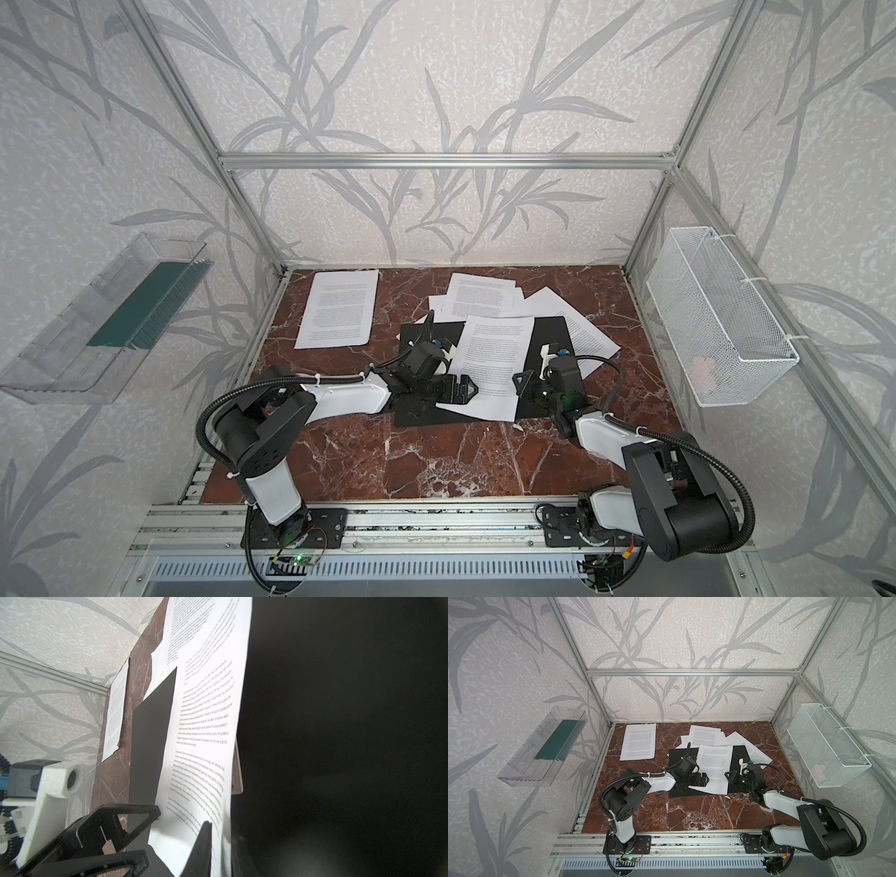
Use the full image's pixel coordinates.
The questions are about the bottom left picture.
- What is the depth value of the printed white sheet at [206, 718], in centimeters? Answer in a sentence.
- The printed white sheet at [206, 718] has a depth from the camera of 15.2 centimeters.
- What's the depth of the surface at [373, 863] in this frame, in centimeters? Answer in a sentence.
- From where the picture was taken, the surface at [373, 863] is about 8.6 centimeters away.
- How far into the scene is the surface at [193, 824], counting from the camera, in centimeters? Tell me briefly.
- The surface at [193, 824] is at a depth of 16.6 centimeters.
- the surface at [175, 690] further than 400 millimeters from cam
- no
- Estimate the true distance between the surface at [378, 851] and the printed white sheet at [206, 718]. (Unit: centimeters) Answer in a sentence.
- The distance separating the surface at [378, 851] and the printed white sheet at [206, 718] is roughly 14.1 centimeters.
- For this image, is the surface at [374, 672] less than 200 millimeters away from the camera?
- yes
